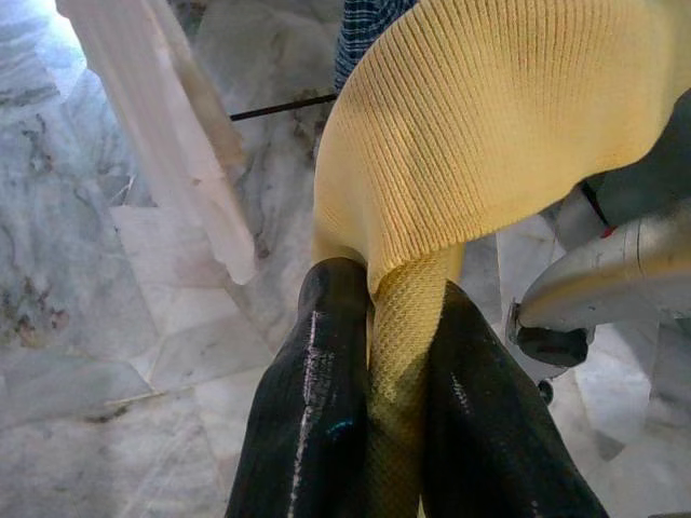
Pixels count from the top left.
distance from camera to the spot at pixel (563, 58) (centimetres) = 7.2
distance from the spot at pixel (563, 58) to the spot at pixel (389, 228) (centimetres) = 4.0
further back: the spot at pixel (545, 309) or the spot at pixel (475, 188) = spot at pixel (545, 309)
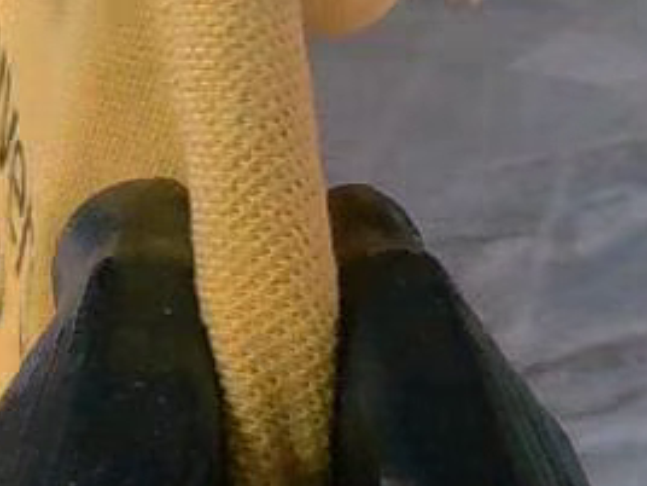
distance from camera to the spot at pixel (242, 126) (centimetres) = 7.0
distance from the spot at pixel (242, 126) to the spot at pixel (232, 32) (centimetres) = 0.7
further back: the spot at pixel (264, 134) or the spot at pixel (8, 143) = spot at pixel (8, 143)
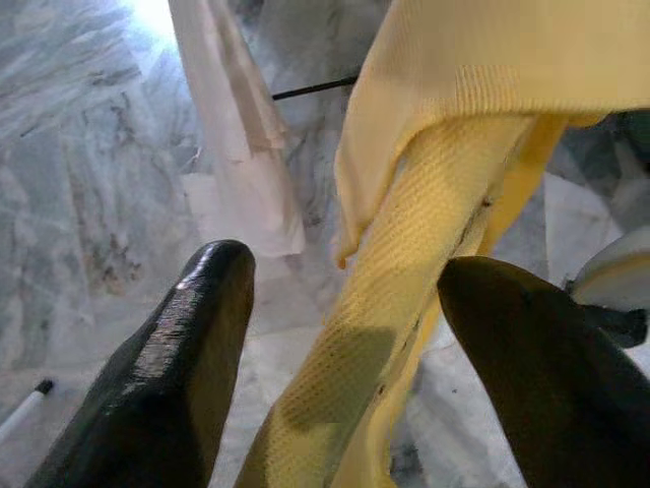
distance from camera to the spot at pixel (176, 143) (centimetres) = 114.4
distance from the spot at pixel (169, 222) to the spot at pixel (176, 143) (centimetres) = 25.5
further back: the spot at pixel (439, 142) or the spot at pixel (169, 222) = spot at pixel (169, 222)
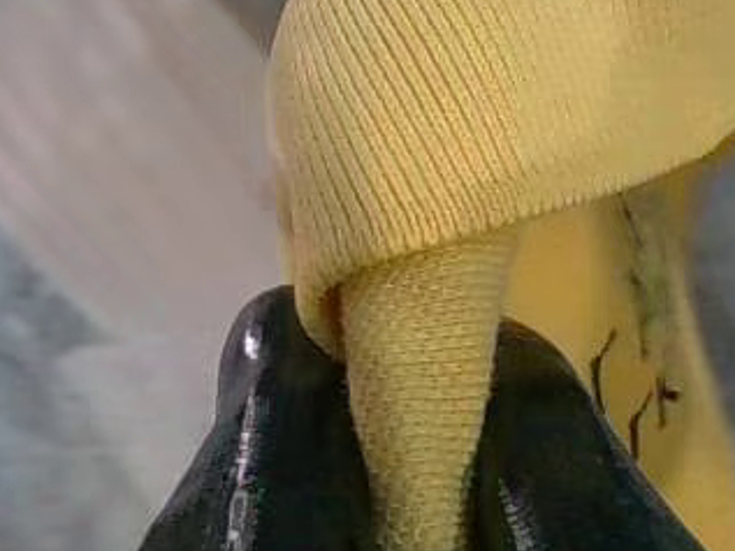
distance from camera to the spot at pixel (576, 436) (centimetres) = 6.6
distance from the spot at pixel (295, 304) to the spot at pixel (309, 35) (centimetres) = 2.1
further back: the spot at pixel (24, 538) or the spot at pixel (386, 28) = spot at pixel (24, 538)
